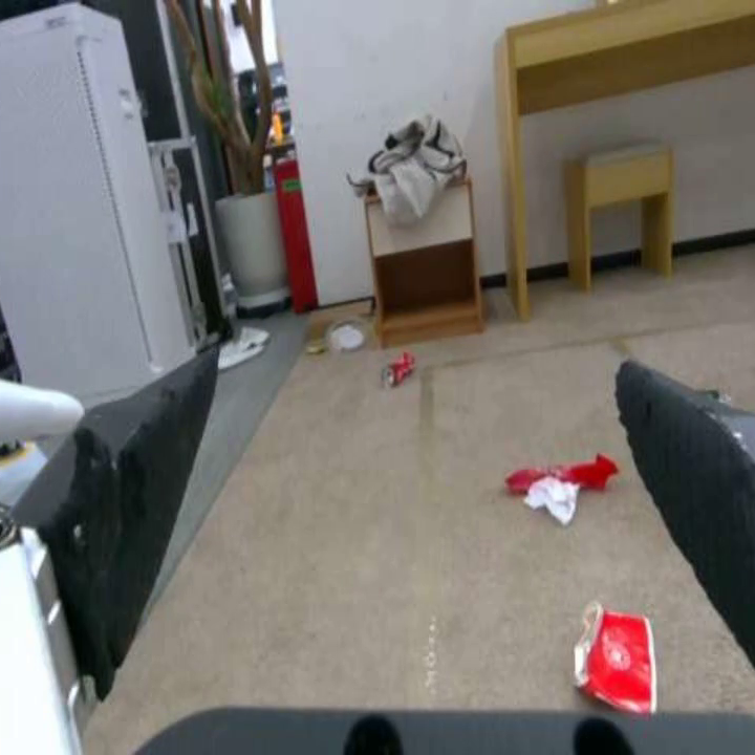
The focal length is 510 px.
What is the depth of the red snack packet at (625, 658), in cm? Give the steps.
Actual size: about 10.8 cm
Opposite edges: (574, 658), (654, 658)
Size in the image = 654 - 574 = 80 px
Distance = focal length * actual size / size in the image = 510 * 10.8 / 80 = 68.8 cm
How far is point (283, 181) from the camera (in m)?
2.51
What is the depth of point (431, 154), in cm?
181.6
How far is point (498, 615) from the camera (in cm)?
84.1
